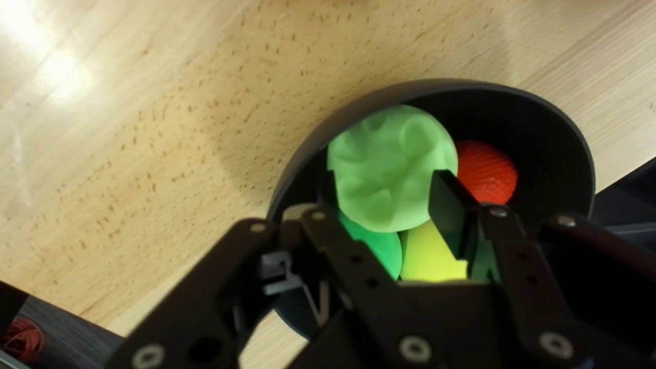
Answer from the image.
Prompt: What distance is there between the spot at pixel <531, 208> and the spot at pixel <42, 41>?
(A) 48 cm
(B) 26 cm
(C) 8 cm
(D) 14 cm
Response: (B) 26 cm

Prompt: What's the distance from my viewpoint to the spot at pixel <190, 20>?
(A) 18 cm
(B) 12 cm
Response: (A) 18 cm

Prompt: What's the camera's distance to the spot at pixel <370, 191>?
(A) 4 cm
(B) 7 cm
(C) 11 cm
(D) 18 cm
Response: (D) 18 cm

